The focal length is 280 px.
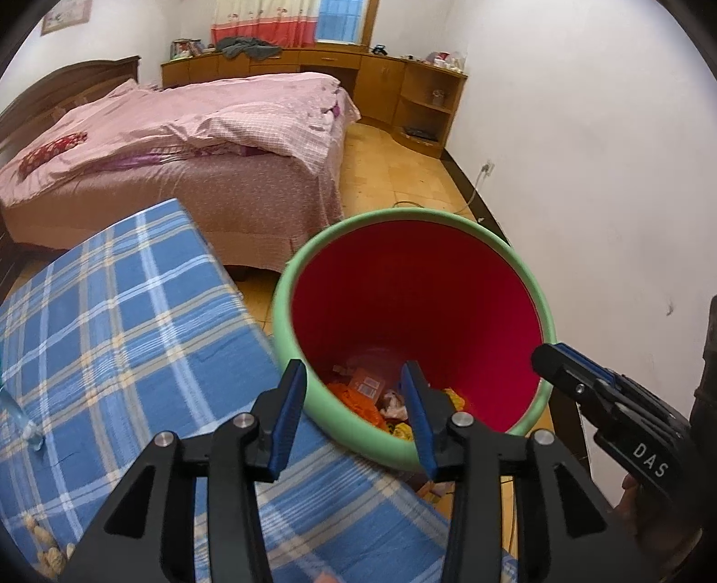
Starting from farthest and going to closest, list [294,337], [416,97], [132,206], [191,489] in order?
[416,97], [132,206], [294,337], [191,489]

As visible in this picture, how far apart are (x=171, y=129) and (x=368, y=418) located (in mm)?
866

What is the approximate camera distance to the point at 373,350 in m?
0.399

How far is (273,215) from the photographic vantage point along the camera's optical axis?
2.286 ft

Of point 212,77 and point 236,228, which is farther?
point 212,77

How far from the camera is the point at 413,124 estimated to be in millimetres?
2215

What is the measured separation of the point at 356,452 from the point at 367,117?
2.993 m

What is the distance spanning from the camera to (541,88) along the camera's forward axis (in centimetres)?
83.3

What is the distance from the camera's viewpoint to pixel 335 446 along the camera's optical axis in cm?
14.7

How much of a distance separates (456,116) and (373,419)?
2276 mm

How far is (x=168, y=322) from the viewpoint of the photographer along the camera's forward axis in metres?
0.183

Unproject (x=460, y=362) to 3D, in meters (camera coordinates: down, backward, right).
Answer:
(0.093, -0.343, 0.134)

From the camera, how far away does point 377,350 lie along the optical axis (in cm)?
40.0

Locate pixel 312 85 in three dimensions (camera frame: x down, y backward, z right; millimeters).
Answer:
(-1066, -1150, -236)

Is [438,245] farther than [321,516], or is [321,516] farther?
[438,245]

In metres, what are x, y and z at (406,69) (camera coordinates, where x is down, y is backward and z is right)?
(-1.940, -1.856, 0.423)

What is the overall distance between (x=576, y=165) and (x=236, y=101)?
1.365 m

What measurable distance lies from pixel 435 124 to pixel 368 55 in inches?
39.34

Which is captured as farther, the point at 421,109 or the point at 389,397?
the point at 421,109

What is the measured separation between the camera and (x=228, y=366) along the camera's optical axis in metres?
0.171

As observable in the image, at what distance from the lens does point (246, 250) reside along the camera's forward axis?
2.497 feet

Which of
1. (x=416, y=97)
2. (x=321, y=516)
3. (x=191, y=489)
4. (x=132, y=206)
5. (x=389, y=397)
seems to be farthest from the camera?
(x=416, y=97)

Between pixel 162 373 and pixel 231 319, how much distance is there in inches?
2.69
